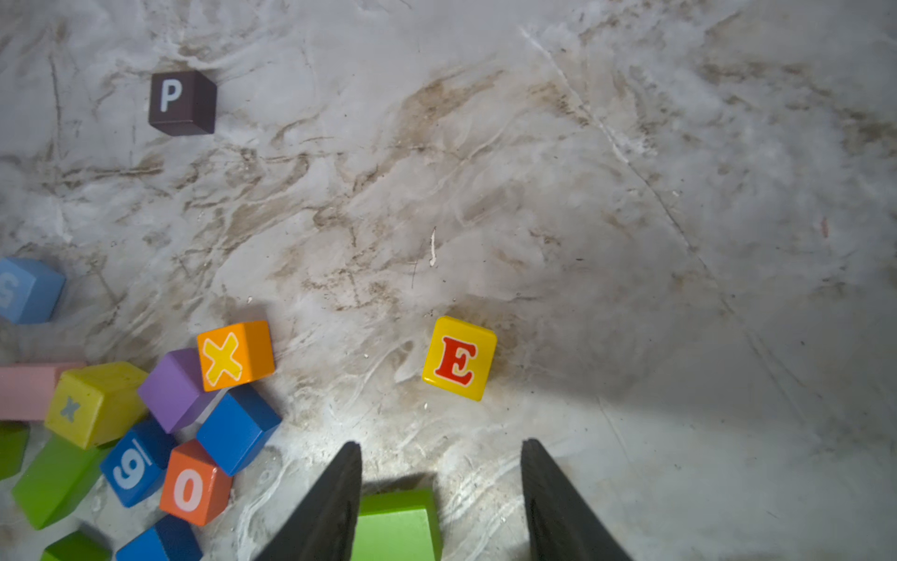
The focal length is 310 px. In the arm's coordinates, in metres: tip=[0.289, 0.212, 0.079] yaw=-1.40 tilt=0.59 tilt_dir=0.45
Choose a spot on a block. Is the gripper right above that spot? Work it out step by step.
Block: pixel (462, 343)
Spot straight below the gripper: (467, 400)
Offset right in the picture ≈ 0.001 m
Offset up in the picture ≈ 0.028 m
Picture right, in the arm's axes = (cos(yaw), sin(yaw)) = (cos(-1.40), sin(-1.40)) = (0.170, -0.985)
Picture up, in the arm's axes = (-sin(yaw), cos(yaw)) = (0.985, 0.170)
Move = offset right × picture right + offset up × picture up = 0.001 × (0.170, -0.985) + 0.028 × (0.985, 0.170) = (0.028, 0.004) m
Goal = tip + move = (0.289, 0.212) + (0.028, 0.004) = (0.317, 0.216) m
Distance to move = √(0.028² + 0.004²) = 0.028 m
Lined up (within 0.02 m)? 0.028 ≥ 0.02, so no
